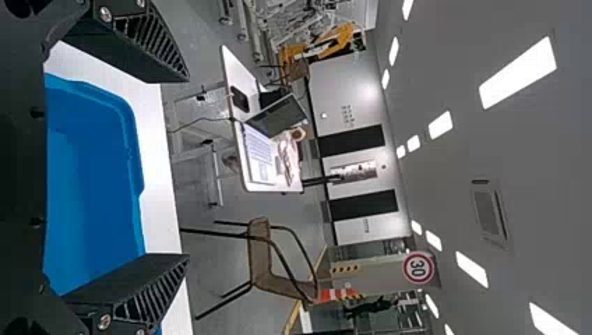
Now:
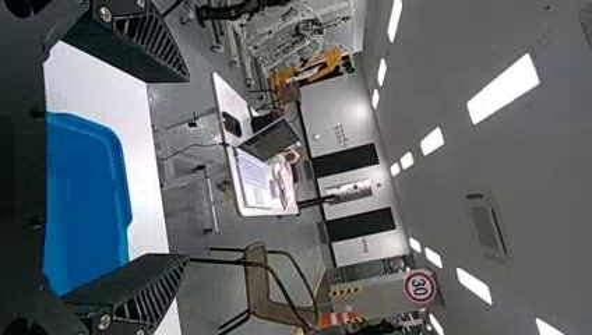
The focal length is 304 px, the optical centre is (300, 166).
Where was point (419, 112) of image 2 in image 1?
[429, 94]
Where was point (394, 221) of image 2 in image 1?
[397, 203]
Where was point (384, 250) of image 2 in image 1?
[385, 231]
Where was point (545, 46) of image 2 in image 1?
[564, 32]
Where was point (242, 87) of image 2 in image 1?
[250, 61]
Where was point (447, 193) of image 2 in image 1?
[452, 177]
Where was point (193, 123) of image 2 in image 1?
[201, 97]
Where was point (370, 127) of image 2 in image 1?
[379, 108]
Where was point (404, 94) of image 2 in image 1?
[415, 75]
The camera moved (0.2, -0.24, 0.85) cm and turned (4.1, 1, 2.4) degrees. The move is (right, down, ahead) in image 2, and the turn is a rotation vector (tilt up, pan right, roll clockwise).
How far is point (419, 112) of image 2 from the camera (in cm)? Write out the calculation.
Same point in image 1: (429, 94)
Lens distortion: small
Without the rotation = (429, 94) rotated by (-4.1, -1, -2.4) degrees = (418, 112)
Disparity in x = 418 - 419 = -1 px, too small to triangulate
Depth by eye ≈ 561.8 cm
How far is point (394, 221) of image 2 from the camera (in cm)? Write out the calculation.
Same point in image 1: (397, 203)
Lens distortion: small
Without the rotation = (397, 203) rotated by (-4.1, -1, -2.4) degrees = (394, 221)
Disparity in x = 394 - 394 = 0 px, too small to triangulate
Depth by eye ≈ 975.6 cm
